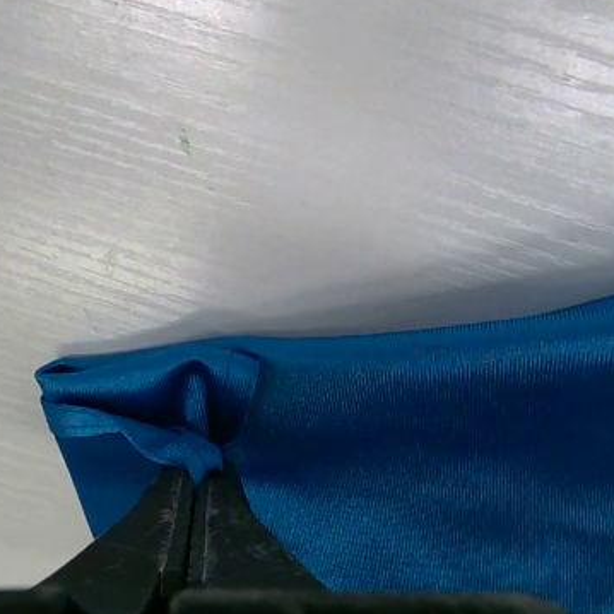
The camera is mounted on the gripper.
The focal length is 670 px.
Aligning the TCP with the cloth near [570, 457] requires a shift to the right.
